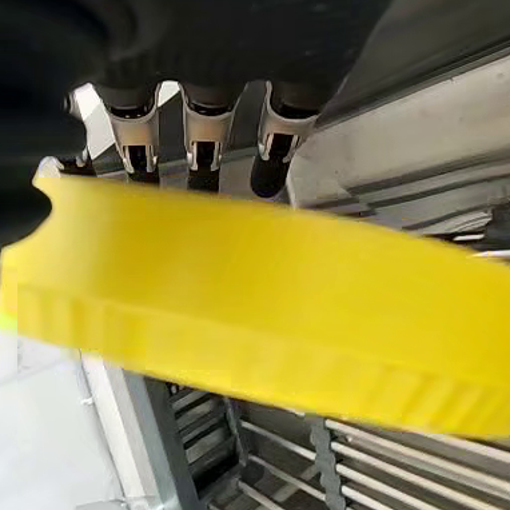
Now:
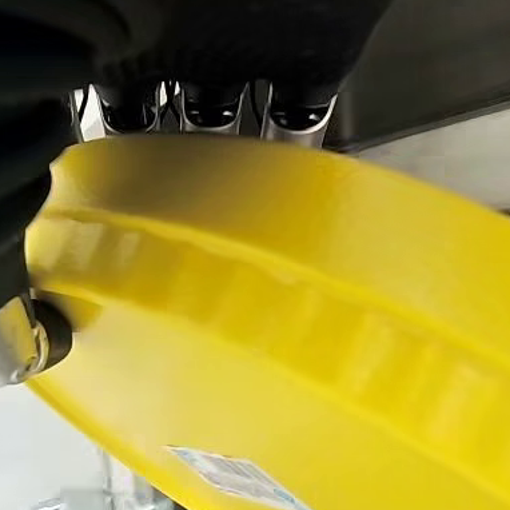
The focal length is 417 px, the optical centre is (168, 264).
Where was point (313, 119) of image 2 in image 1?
on the gripper
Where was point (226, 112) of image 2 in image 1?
on the gripper
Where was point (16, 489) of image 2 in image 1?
out of view
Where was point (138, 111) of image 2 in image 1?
on the gripper
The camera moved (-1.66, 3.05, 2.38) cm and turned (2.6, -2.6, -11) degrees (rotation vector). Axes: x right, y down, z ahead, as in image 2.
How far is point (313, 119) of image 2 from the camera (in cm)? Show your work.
Same point in image 1: it moves with the camera, so can't triangulate
Depth by eye ≈ 11.3 cm
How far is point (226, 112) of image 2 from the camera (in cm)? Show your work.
Same point in image 1: it moves with the camera, so can't triangulate
Depth by eye ≈ 13.7 cm
